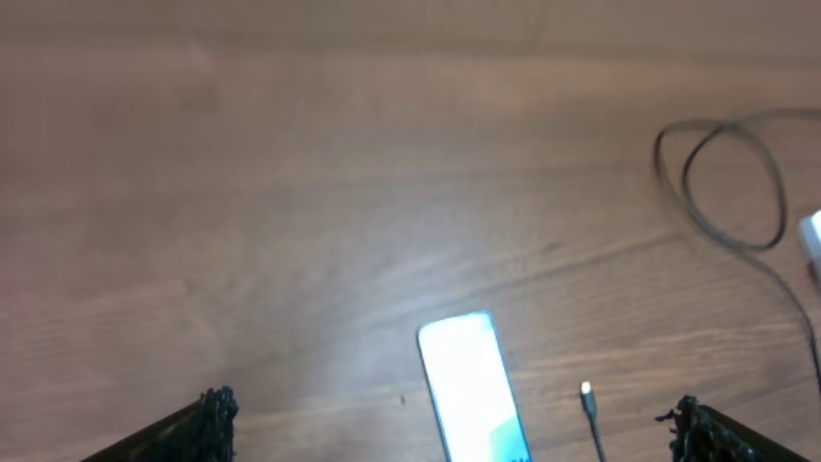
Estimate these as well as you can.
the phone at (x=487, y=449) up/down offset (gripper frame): down by 27.2 cm
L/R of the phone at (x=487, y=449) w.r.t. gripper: right
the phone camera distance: 42.6 cm
